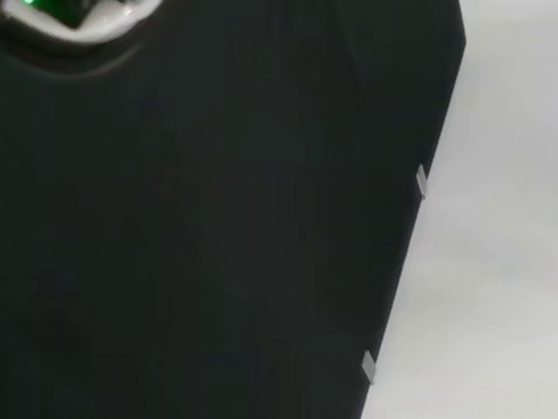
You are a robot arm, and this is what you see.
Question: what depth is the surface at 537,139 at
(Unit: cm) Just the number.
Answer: 96.5

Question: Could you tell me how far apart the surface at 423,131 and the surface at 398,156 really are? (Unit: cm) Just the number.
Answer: 9.9

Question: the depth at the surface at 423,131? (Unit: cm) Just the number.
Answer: 98.8

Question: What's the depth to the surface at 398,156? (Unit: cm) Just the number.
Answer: 90.5

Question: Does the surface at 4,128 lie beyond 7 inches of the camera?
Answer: Yes

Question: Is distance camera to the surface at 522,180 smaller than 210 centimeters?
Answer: Yes

